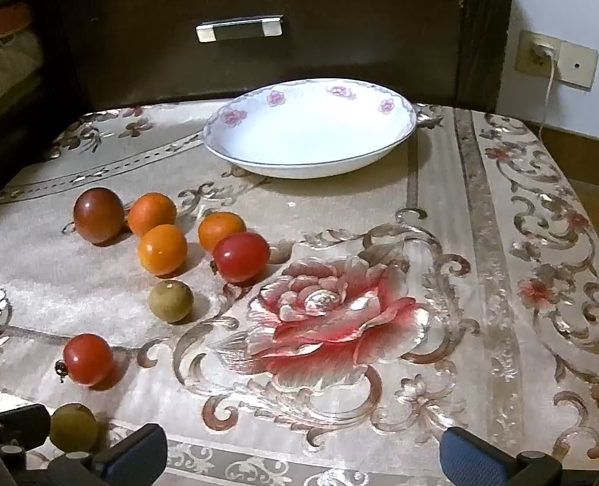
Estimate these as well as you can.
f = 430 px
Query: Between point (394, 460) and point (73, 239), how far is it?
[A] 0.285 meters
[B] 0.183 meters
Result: [A] 0.285 meters
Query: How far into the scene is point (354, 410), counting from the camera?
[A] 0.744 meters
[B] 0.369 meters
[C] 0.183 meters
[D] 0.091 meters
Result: [C] 0.183 meters
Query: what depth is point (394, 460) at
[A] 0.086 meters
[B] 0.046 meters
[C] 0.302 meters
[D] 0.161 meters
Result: [D] 0.161 meters
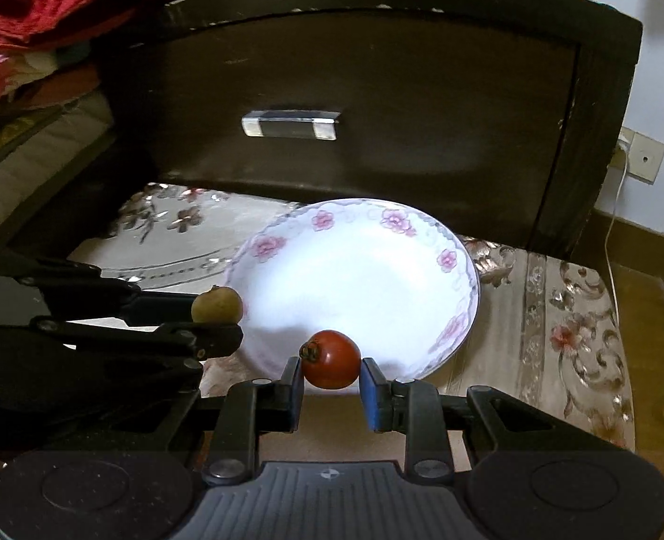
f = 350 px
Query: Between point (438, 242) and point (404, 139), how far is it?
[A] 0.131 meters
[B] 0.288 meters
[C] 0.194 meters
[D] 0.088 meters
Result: [D] 0.088 meters
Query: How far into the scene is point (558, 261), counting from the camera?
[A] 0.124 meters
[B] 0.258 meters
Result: [B] 0.258 meters
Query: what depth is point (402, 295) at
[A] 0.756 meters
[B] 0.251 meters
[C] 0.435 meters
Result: [B] 0.251 meters
